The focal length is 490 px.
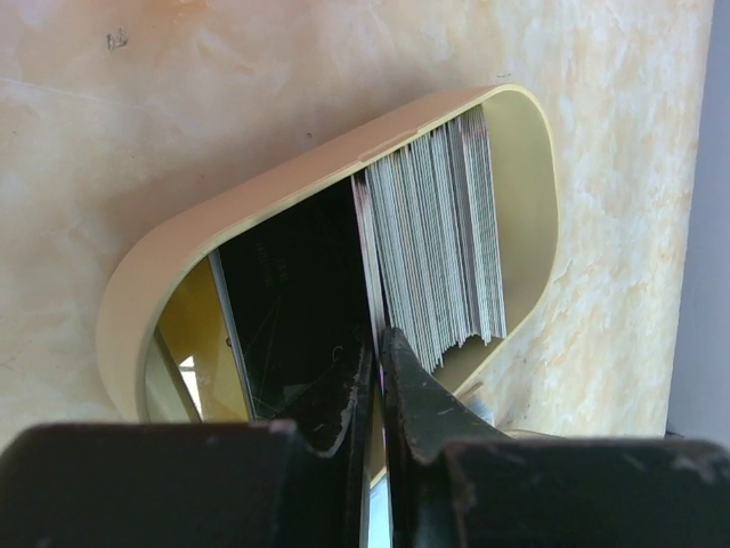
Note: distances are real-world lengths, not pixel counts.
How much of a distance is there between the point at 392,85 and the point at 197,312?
119 millimetres

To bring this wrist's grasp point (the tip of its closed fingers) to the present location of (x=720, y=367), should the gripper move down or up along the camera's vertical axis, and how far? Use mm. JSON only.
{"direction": "down", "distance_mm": 98}

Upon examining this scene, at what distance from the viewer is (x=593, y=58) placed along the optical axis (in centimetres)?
31.2

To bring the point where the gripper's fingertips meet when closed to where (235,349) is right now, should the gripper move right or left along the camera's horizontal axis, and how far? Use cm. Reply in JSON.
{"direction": "left", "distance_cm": 4.1}

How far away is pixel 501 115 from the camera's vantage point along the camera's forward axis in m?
0.21

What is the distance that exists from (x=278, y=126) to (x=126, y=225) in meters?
0.06

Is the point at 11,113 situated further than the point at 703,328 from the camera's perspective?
No

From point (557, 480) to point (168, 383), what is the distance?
0.13 metres

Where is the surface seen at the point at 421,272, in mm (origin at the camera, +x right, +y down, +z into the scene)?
(20, -1, 174)

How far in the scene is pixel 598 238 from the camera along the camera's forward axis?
1.189 feet

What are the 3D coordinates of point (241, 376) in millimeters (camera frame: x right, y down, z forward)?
(-36, 30, 145)

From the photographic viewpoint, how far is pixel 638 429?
1.689ft

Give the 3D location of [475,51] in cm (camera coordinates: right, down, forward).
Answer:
(5.2, -10.5, 23.0)

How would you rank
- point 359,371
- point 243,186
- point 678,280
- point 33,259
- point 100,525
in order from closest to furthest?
point 100,525 < point 359,371 < point 33,259 < point 243,186 < point 678,280

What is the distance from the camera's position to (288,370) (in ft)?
0.50

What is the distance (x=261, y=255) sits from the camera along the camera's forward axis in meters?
0.14

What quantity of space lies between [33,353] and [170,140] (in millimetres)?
68

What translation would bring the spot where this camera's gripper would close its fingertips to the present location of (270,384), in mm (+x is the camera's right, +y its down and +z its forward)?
(-33, 14, 0)

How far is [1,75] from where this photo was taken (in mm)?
116

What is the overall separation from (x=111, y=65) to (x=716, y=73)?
62.9 cm

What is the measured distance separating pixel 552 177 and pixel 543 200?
0.040 ft

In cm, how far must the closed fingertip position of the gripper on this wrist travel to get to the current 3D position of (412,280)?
3.1

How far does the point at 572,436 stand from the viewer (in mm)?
391

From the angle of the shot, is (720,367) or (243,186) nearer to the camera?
(243,186)

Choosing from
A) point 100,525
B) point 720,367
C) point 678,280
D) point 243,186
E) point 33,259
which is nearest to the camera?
point 100,525

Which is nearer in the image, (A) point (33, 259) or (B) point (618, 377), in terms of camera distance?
(A) point (33, 259)

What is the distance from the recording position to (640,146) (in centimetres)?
38.9
